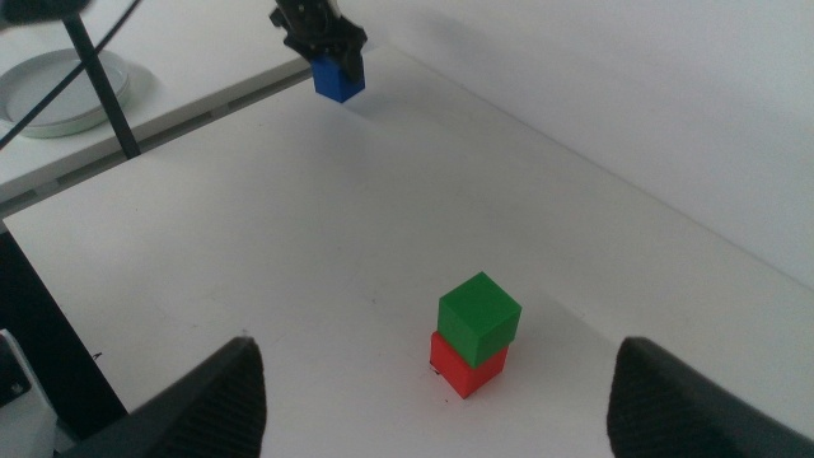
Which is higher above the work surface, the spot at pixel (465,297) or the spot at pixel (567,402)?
It's the spot at pixel (465,297).
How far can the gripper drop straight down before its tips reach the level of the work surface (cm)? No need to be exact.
The tips are 40 cm up.
